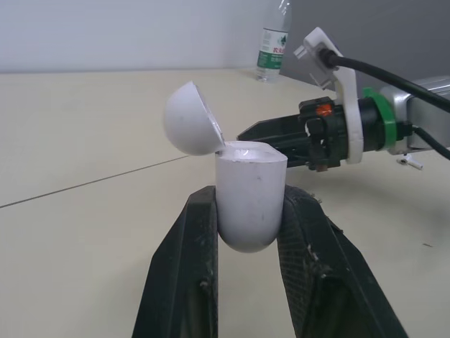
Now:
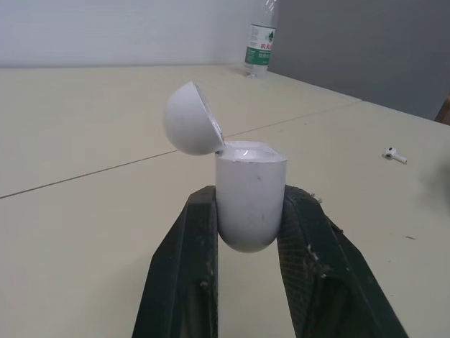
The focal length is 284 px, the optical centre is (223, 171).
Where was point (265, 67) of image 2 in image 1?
[277, 71]
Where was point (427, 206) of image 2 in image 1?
[446, 213]
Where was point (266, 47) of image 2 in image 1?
[278, 51]
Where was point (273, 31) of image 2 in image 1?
[286, 35]
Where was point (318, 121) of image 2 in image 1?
hidden
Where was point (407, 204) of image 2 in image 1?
[426, 211]
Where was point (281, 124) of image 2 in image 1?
hidden
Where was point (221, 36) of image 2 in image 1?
[233, 40]
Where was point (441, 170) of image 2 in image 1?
out of view
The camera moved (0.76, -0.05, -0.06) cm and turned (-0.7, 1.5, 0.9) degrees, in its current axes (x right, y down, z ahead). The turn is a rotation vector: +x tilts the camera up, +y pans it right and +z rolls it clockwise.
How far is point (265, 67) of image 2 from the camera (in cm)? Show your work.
In image 1: (277, 71)
Lens distortion: small
Corrected for the turn = (277, 71) rotated by (0.7, -1.5, -0.9) degrees = (268, 67)
Shift in x = 268 - 265 = 3 px, too small to triangulate
Estimated depth ~ 73.6 cm
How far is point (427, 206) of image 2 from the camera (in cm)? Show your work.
In image 1: (446, 213)
Lens distortion: small
Corrected for the turn = (446, 213) rotated by (0.7, -1.5, -0.9) degrees = (434, 205)
Shift in x = 434 - 427 = 7 px, too small to triangulate
Estimated depth ~ 28.7 cm
